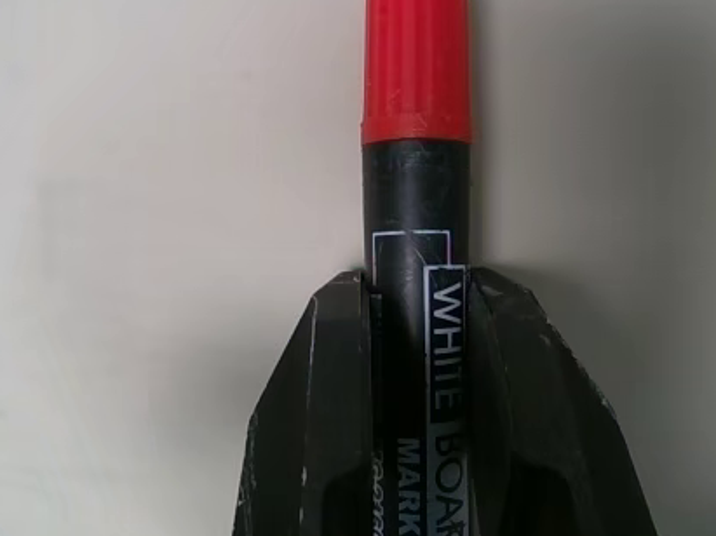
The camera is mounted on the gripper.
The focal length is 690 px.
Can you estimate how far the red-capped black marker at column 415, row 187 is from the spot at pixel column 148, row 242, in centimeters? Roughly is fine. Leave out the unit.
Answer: 5
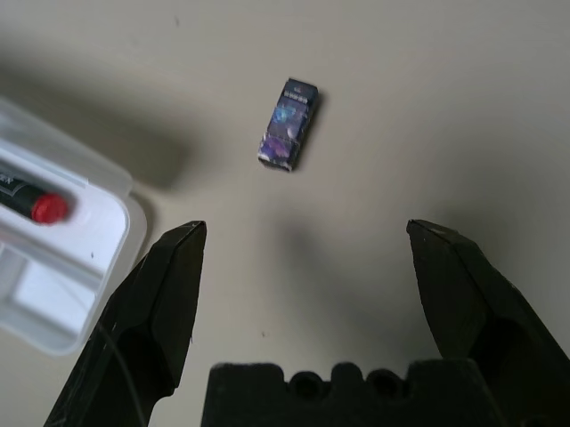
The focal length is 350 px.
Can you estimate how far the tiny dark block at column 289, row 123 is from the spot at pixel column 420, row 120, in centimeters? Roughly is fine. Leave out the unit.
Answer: 6
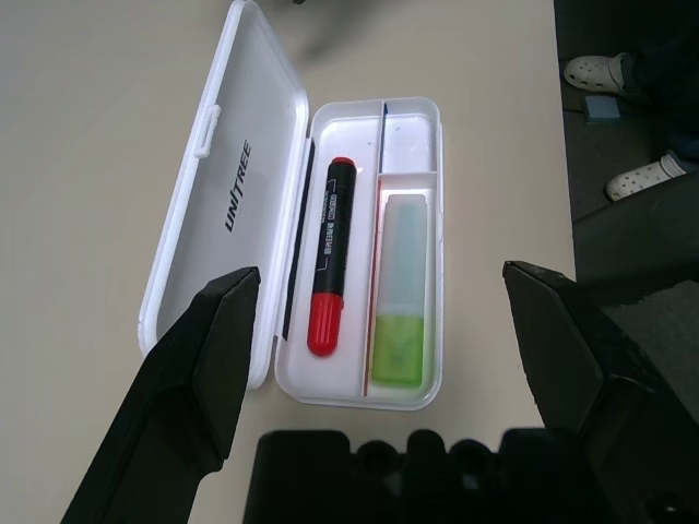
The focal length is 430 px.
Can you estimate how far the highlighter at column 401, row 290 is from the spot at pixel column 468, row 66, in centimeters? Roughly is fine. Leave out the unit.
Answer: 18
